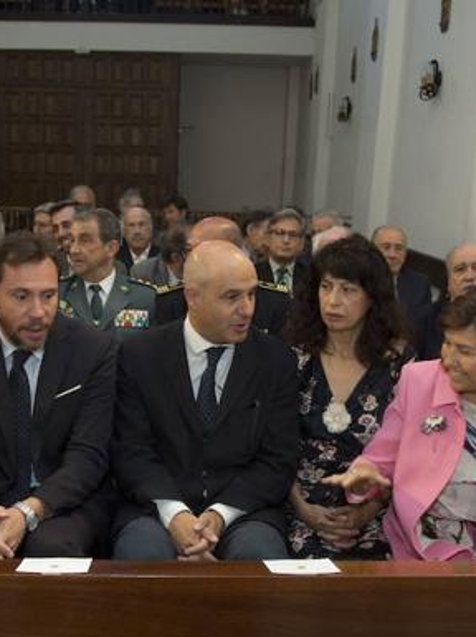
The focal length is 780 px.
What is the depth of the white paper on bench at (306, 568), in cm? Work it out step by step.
Opposite edges: (265, 567), (338, 567)
Real size ≈ 14.9 cm
Size in pixels = 338 − 265 = 73 px
Distance from the camera = focal length × real size ÷ size in pixels = 780 × 14.9 ÷ 73 = 159.2 cm
